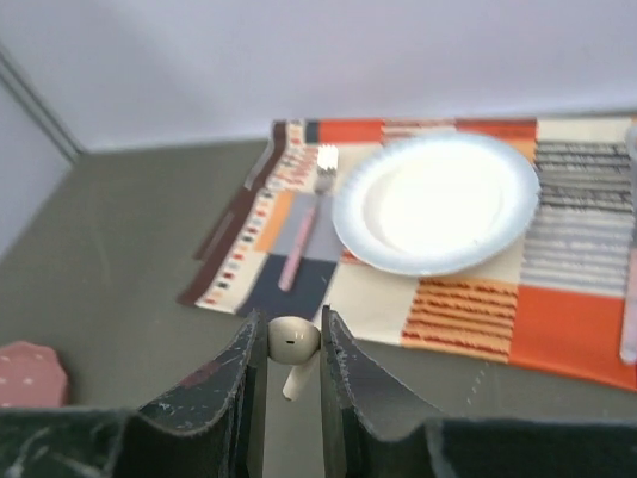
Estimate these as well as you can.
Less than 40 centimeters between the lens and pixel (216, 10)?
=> No.
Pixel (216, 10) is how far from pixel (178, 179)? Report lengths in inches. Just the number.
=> 9.6
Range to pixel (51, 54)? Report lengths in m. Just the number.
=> 0.732
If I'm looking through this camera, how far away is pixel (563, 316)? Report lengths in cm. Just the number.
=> 40.5
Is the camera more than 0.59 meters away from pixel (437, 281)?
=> No.
